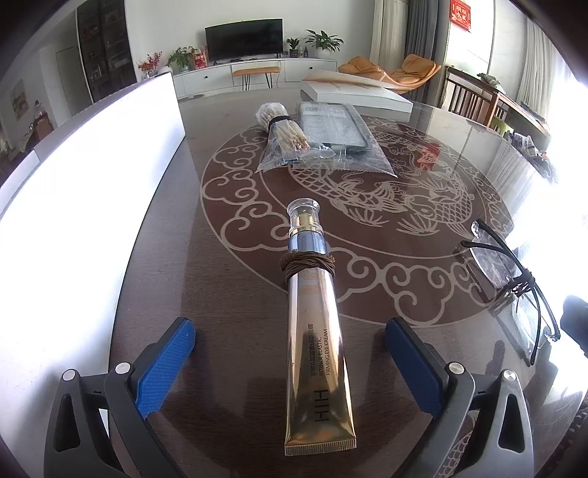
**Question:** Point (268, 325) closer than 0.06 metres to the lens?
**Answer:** no

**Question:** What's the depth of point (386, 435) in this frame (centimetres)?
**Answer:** Depth: 7.7 centimetres.

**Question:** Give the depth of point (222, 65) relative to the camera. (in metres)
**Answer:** The depth is 1.785 metres.

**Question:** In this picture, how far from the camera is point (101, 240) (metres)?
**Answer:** It's about 0.107 metres away.

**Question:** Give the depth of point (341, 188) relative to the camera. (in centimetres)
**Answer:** Point (341, 188) sits about 18.1 centimetres away.

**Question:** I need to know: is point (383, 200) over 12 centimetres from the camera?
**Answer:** yes

